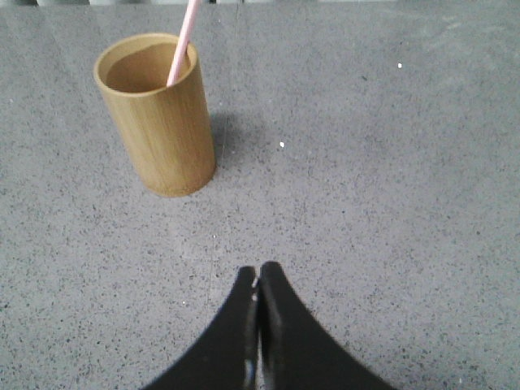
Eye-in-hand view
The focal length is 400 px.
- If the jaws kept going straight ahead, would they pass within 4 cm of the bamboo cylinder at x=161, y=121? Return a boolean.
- false
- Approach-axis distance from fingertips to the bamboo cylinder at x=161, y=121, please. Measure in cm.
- about 21.0 cm
